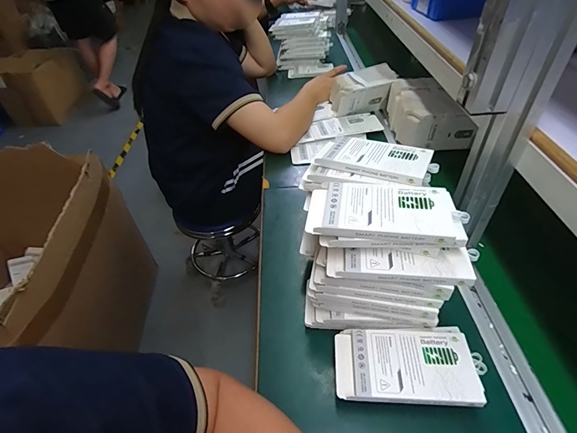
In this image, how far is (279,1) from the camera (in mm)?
1391

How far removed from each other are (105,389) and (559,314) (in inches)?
35.88

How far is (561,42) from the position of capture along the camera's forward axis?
0.309m

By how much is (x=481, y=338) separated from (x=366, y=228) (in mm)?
248

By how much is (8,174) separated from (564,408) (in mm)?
1413

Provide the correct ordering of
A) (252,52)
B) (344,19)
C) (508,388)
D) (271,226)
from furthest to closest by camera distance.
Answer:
(344,19) → (252,52) → (271,226) → (508,388)

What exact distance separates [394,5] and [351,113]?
0.269 meters

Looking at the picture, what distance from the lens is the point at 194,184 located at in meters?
0.965

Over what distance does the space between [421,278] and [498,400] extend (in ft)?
0.600

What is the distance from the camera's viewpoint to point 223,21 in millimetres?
803

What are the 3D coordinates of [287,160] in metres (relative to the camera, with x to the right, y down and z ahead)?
(-0.003, -0.126, 0.743)

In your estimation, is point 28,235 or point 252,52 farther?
point 28,235

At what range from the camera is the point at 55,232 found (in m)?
0.698

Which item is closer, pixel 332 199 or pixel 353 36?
pixel 332 199

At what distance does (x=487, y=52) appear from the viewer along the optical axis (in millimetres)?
320

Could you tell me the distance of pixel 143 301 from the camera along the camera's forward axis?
51.83 inches

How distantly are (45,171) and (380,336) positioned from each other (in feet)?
3.777

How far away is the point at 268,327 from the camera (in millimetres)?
463

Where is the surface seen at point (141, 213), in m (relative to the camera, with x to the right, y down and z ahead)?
(-0.796, -0.018, 1.782)

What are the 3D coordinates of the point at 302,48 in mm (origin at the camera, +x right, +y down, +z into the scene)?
(45, -546, 1071)

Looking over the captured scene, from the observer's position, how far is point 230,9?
78.2 centimetres

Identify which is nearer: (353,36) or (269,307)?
(269,307)

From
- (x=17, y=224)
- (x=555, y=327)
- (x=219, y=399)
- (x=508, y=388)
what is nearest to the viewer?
(x=219, y=399)
